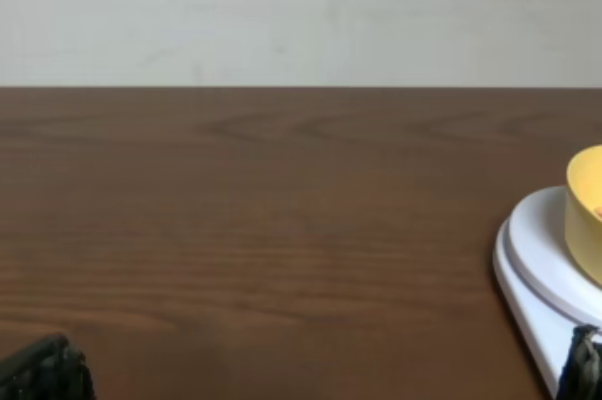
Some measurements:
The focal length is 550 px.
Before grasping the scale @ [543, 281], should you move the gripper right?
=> yes
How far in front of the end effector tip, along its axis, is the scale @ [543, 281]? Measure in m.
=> 0.182 m forward.
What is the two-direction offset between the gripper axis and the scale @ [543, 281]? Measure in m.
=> 0.123 m right / 0.115 m down.
